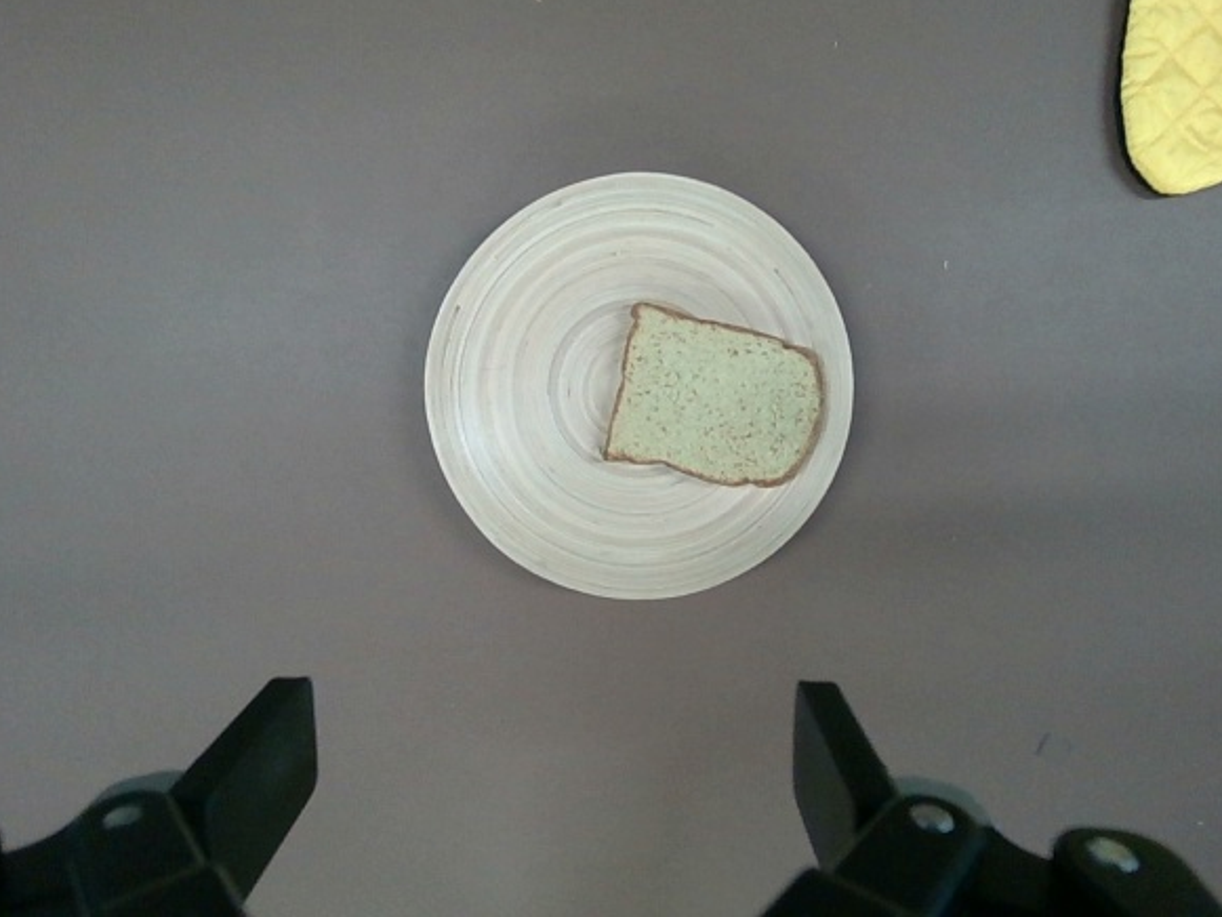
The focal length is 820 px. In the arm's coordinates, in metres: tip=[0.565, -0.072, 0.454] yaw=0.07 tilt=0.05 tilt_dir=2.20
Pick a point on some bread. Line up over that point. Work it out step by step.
Bread: at (716, 396)
Spot straight below the gripper: (610, 479)
Gap right in the image ≈ 0.076 m
Gap up in the image ≈ 0.061 m
Image right, in the arm's axes = (cos(yaw), sin(yaw)) = (cos(0.07), sin(0.07)) = (0.998, 0.070)
Image up, in the arm's axes = (-sin(yaw), cos(yaw)) = (-0.070, 0.998)
Move = gap right · image right + gap up · image up = 0.076 · (0.998, 0.070) + 0.061 · (-0.070, 0.998) = (0.072, 0.066) m
Goal = tip + move = (0.565, -0.072) + (0.072, 0.066) = (0.637, -0.006) m
Length of the move = √(0.072² + 0.066²) = 0.098 m
Already lined up (within 0.02 m)? 0.098 ≥ 0.02, so no
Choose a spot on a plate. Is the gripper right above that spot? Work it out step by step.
Plate: at (537, 455)
Spot straight below the gripper: (610, 479)
Gap right in the image ≈ -0.054 m
Gap up in the image ≈ 0.019 m
Image right, in the arm's axes = (cos(yaw), sin(yaw)) = (cos(0.07), sin(0.07)) = (0.998, 0.070)
Image up, in the arm's axes = (-sin(yaw), cos(yaw)) = (-0.070, 0.998)
Move = gap right · image right + gap up · image up = -0.054 · (0.998, 0.070) + 0.019 · (-0.070, 0.998) = (-0.055, 0.015) m
Goal = tip + move = (0.565, -0.072) + (-0.055, 0.015) = (0.510, -0.057) m
Length of the move = √((-0.055)² + 0.015²) = 0.057 m
Lined up (within 0.02 m)? 0.057 ≥ 0.02, so no
